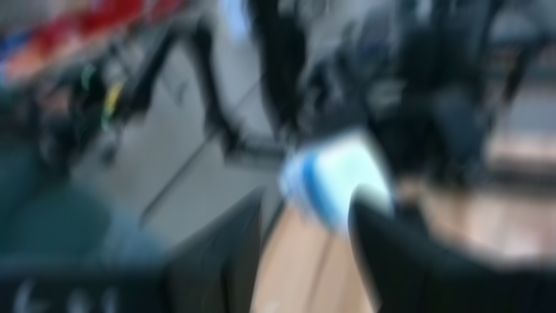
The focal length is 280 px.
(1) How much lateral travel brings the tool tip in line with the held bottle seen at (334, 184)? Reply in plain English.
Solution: Roughly 1.8cm right for the held bottle seen at (334, 184).
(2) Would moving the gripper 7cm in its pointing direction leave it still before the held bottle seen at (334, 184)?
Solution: no
